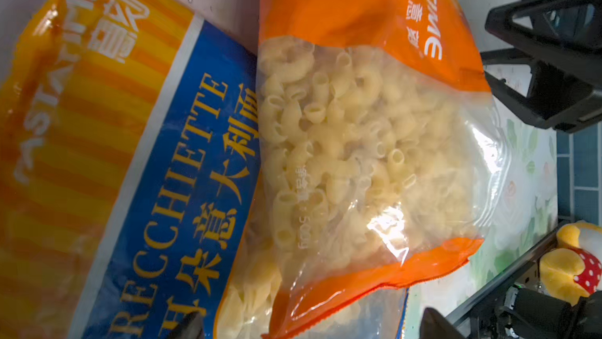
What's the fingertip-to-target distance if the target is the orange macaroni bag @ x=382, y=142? 76 millimetres in a straight line.
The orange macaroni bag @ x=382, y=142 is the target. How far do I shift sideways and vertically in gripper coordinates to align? Shift 35 millimetres to the right and 42 millimetres up.
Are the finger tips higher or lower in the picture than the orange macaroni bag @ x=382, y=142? The finger tips are lower in the picture.
